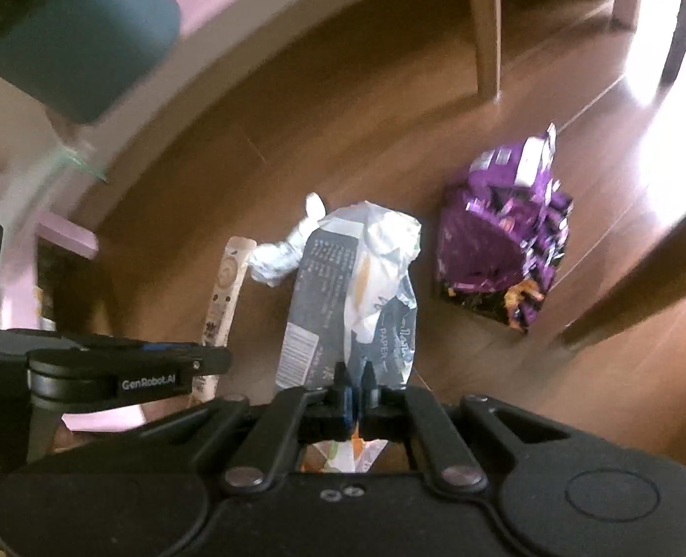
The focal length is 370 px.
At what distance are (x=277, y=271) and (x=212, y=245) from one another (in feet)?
0.601

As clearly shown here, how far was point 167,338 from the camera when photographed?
0.547 meters

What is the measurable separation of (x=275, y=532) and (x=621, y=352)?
41.6 centimetres

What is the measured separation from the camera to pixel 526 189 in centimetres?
33.6

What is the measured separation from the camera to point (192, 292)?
552mm

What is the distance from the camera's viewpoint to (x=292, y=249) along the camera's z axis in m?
0.452

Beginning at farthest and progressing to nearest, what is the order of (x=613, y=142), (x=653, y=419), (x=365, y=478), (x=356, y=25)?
(x=356, y=25) → (x=613, y=142) → (x=653, y=419) → (x=365, y=478)

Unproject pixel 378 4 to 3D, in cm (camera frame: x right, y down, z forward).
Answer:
(6.9, -58.1, 62.0)

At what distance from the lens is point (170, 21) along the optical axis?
1.087 ft

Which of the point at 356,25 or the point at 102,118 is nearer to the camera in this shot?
the point at 102,118

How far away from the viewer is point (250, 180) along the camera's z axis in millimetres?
574

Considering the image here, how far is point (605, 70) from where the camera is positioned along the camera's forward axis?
1.323 ft

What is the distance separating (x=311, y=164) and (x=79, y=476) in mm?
532

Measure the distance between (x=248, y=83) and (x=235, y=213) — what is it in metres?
0.322

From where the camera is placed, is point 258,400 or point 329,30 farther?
point 329,30

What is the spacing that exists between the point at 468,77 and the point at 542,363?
1.402 ft

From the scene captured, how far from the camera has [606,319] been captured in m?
0.229

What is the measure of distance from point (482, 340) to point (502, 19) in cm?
57.2

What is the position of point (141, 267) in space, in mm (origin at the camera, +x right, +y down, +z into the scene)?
(-382, -22, 623)

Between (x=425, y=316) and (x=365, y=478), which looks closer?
(x=365, y=478)

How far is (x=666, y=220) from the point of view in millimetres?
323

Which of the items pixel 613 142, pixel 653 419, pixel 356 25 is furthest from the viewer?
pixel 356 25

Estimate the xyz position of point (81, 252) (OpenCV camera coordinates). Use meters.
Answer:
(-0.600, -0.060, 0.688)
